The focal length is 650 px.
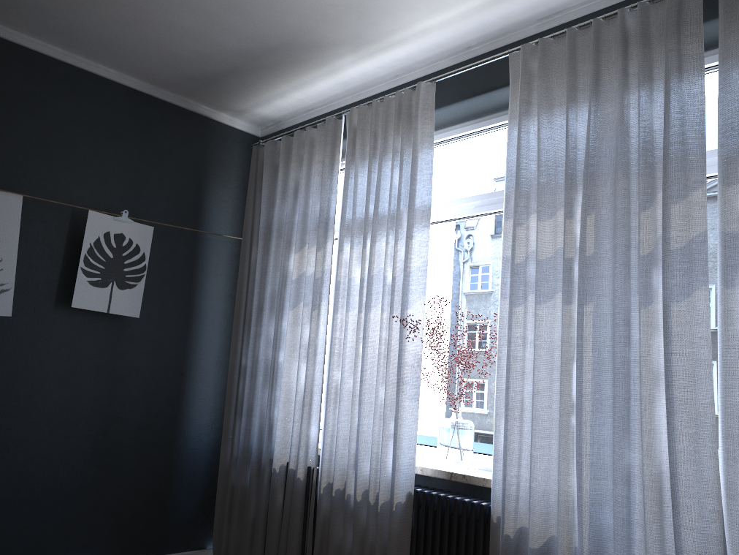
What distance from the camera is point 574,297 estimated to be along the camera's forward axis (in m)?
2.56

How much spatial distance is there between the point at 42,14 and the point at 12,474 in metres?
2.44

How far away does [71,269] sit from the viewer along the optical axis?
3744 millimetres

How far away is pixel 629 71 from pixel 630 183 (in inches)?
18.5

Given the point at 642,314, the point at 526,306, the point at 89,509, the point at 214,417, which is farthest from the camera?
the point at 214,417

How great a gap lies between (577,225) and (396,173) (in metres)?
1.09

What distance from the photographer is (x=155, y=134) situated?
164 inches

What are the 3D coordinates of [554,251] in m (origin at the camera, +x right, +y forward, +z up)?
(0.76, 2.67, 0.11)

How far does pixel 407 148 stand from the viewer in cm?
338

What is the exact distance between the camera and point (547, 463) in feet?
8.31

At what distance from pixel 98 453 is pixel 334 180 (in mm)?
2119

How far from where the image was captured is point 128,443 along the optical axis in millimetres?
3906

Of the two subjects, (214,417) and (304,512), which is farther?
(214,417)

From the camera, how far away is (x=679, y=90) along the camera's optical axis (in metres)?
2.40

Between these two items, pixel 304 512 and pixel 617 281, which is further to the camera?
pixel 304 512

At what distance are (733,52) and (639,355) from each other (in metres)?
1.13

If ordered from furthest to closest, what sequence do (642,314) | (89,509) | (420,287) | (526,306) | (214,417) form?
(214,417) > (89,509) > (420,287) > (526,306) > (642,314)

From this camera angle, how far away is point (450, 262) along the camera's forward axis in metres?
3.57

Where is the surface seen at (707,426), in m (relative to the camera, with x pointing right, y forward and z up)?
(1.13, 2.15, -0.50)

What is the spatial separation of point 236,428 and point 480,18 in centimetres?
276

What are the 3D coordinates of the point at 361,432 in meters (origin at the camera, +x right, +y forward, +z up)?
(-0.04, 3.24, -0.78)

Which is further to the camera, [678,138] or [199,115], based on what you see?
[199,115]

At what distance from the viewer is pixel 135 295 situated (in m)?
3.89
